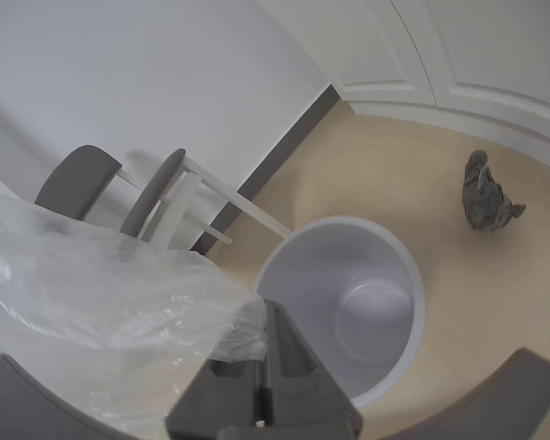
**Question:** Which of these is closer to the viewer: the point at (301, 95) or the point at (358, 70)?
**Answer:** point at (358, 70)

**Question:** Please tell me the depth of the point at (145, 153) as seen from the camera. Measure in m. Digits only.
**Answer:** 0.676

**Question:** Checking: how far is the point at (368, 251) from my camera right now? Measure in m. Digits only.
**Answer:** 0.264

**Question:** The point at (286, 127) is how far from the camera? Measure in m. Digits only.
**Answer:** 0.841

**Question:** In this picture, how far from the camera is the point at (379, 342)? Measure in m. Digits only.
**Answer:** 0.311

